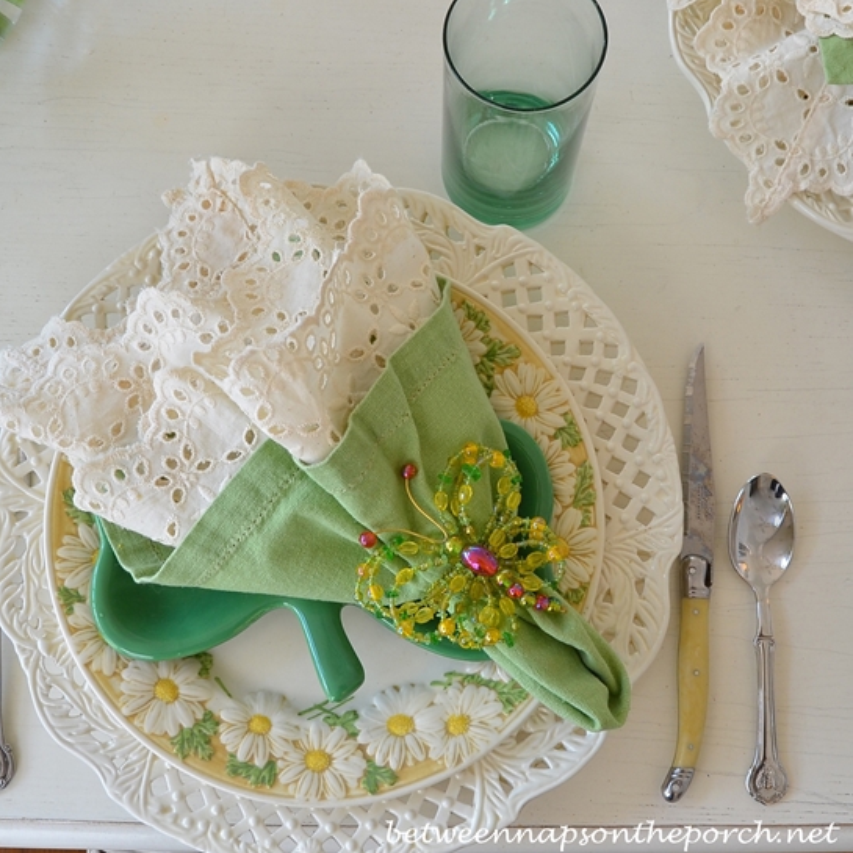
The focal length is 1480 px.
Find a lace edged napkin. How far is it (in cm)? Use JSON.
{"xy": [307, 432], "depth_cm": 64.6}
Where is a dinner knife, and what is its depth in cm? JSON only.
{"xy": [694, 581], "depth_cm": 75.0}
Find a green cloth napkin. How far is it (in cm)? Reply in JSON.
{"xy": [370, 492], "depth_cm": 65.8}
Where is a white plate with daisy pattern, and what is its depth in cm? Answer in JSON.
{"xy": [401, 675], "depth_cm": 74.4}
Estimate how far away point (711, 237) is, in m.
0.817
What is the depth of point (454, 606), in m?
0.660
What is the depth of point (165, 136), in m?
0.844
